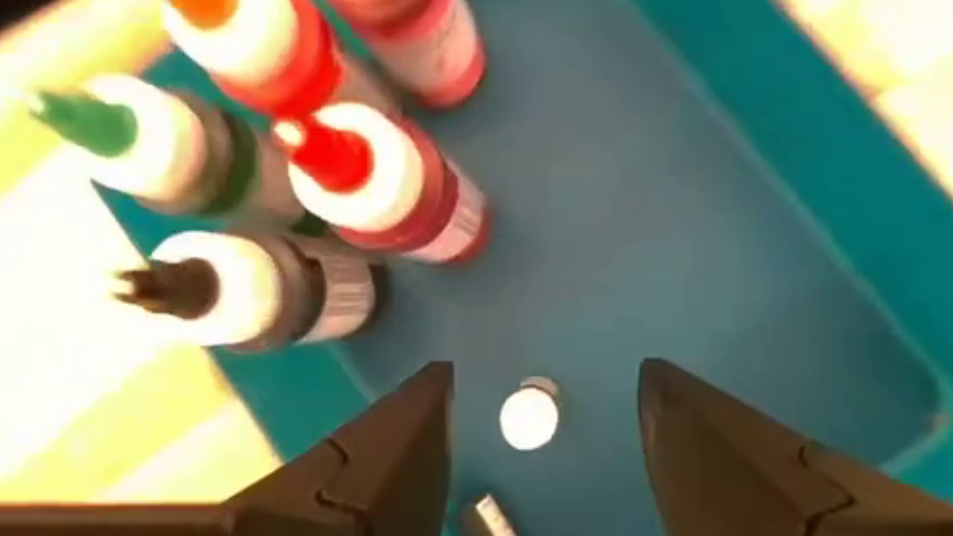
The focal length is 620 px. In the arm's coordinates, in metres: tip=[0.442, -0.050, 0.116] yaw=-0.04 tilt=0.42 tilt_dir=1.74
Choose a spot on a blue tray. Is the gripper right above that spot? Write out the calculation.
Blue tray: at (800, 237)
Going straight down, the gripper lands at: (555, 355)
Offset right in the picture ≈ 0.085 m
Offset up in the picture ≈ 0.041 m
Picture right, in the arm's axes = (cos(yaw), sin(yaw)) = (cos(-0.04), sin(-0.04)) = (0.999, -0.040)
Picture up, in the arm's axes = (-sin(yaw), cos(yaw)) = (0.040, 0.999)
Move = offset right * picture right + offset up * picture up = 0.085 * (0.999, -0.040) + 0.041 * (0.040, 0.999) = (0.087, 0.038) m
Goal = tip + move = (0.442, -0.050) + (0.087, 0.038) = (0.529, -0.012) m
Length of the move = sqrt(0.087^2 + 0.038^2) = 0.095 m
Lined up (within 0.02 m)? 0.095 >= 0.02, so no
